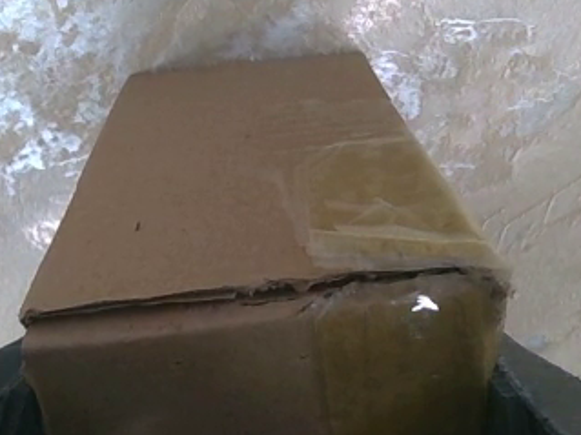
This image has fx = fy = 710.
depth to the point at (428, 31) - 178mm.
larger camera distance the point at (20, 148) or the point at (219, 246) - The point at (20, 148).
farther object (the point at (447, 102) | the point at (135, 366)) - The point at (447, 102).
